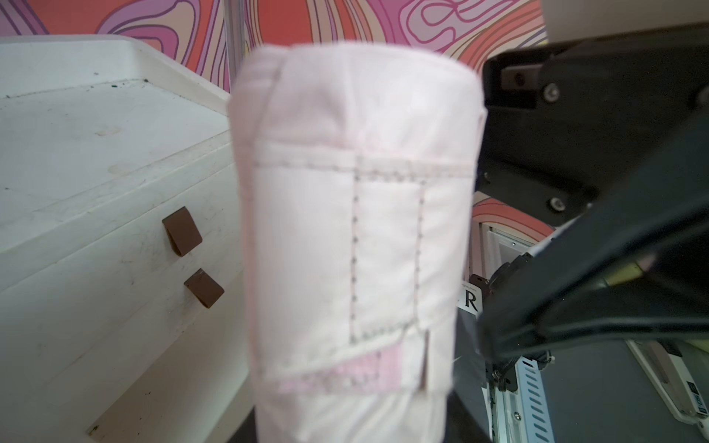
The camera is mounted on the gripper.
In three-dimensional space, how far apart are the pink umbrella located at (352,229) and the point at (121,102)? Round it. Say it as you would aloud.
Answer: thirty-three centimetres
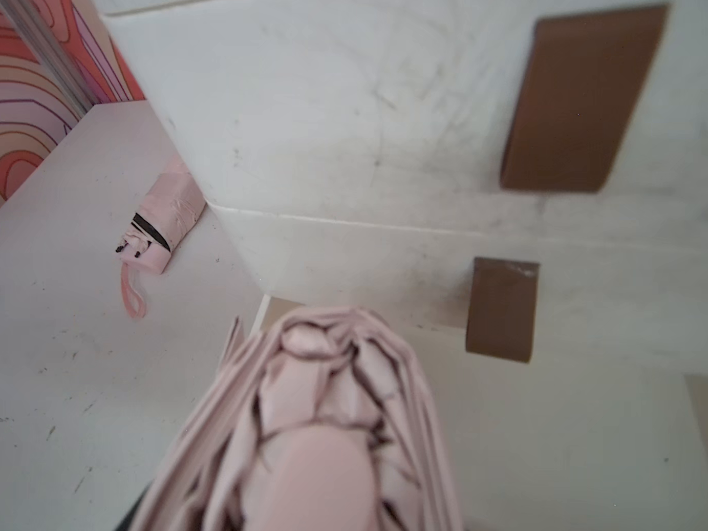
In three-dimensional space, how far apart are the point at (344,138) and the point at (455,7)? Round it. Say it as you would aloud.
Answer: four centimetres
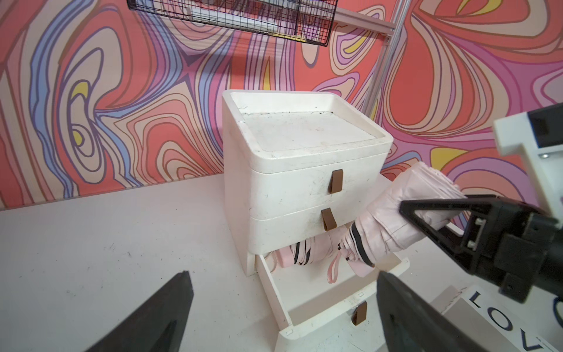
In three-dimensional space, how far apart are the point at (465,196) and the white chest located at (289,188)? Round it. Say it as you would aloud.
Answer: twenty centimetres
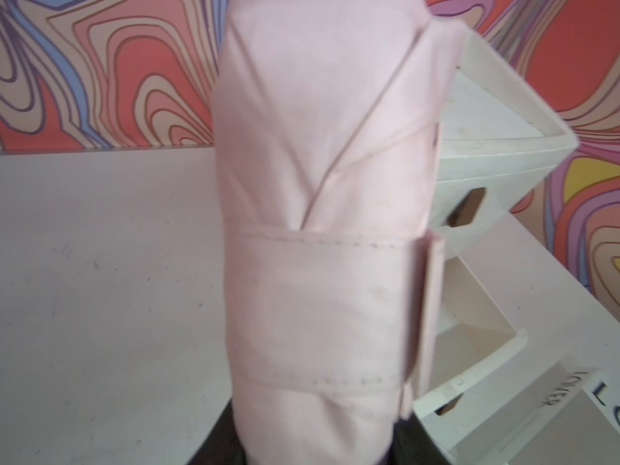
In three-dimensional space, how far apart are the fabric located at (323,241) and the point at (54,94)? Round it. Say it as you would aloud.
Answer: fifty-three centimetres
